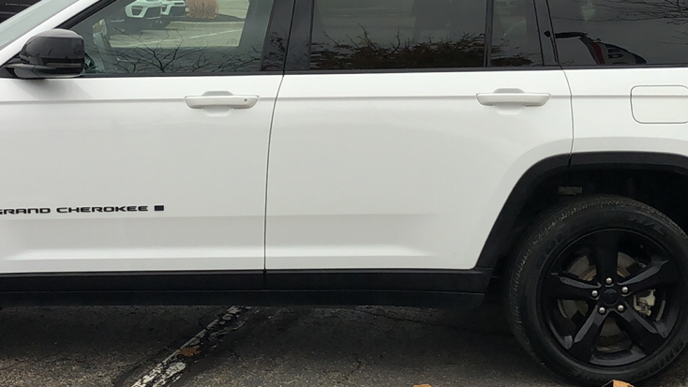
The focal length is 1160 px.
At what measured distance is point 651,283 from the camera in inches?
188

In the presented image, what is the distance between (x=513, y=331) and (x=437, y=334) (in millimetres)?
794

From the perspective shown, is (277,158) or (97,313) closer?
(277,158)

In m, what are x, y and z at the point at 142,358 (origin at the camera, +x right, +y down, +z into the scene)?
(-0.88, 0.72, 5.02)

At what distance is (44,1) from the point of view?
4918 millimetres

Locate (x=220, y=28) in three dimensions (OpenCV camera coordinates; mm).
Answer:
(-493, -659, 4586)

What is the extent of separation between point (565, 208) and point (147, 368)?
1.85m

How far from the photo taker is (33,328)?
17.7 feet

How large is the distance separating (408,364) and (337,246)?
786 mm

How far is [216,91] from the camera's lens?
4.45 meters

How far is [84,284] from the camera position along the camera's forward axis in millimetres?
4527

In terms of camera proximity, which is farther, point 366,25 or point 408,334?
point 408,334

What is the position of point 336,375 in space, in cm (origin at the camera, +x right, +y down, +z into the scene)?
(-4, 77, 493)

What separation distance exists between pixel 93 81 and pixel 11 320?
162cm

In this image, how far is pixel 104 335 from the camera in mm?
5325

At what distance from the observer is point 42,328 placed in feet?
17.7

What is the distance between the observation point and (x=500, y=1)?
185 inches

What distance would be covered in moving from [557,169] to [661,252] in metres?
0.56

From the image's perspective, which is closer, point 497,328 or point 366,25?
point 366,25

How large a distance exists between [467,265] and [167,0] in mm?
1606

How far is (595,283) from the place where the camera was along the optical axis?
4.79m
